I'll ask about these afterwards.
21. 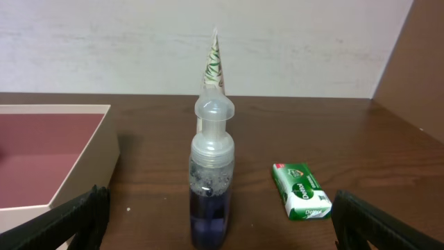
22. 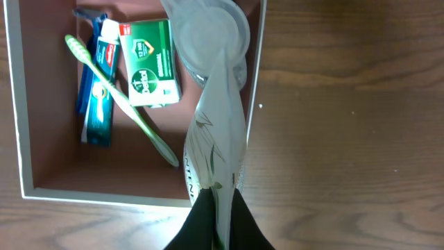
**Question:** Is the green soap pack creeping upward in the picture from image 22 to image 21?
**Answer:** no

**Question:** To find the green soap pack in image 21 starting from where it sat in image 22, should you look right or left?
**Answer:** right

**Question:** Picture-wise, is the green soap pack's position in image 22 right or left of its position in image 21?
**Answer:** left

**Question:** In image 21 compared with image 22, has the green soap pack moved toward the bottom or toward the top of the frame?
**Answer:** toward the bottom

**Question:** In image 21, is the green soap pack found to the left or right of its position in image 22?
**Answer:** right

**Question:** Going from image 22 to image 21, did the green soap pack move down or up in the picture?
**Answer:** down

